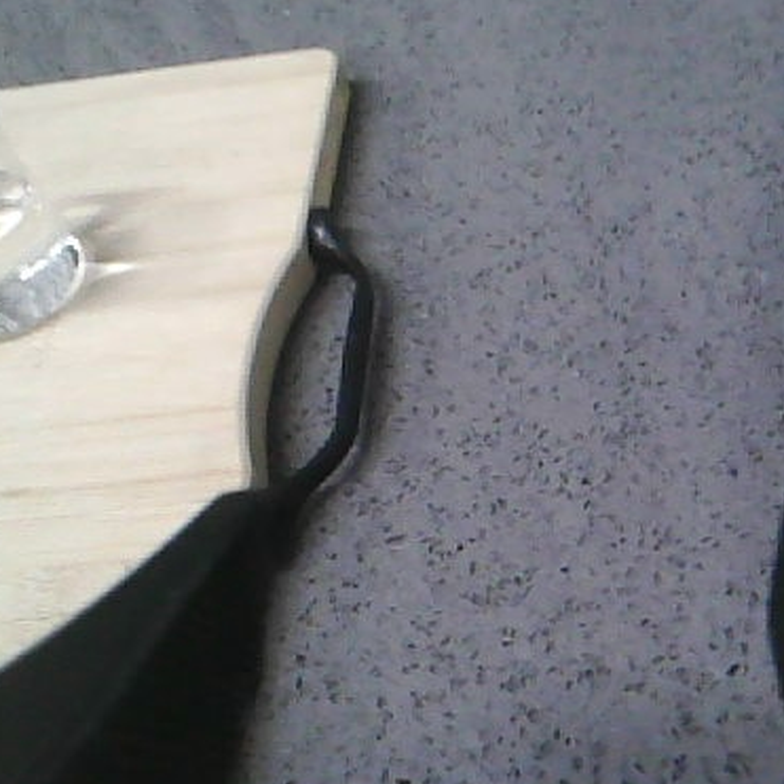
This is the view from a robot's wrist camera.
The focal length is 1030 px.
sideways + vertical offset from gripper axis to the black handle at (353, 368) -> 46 millimetres to the left, 46 millimetres down
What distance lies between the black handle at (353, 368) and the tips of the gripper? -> 160 millimetres
